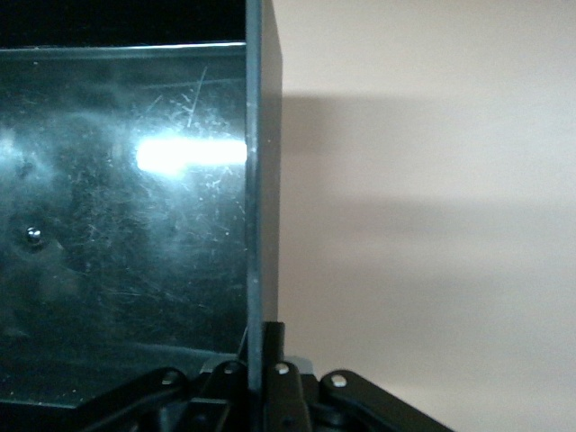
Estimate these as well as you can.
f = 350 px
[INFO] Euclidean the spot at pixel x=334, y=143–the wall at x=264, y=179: 0.21 m.
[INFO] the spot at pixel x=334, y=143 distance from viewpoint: 0.31 m.
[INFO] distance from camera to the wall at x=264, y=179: 0.11 m.
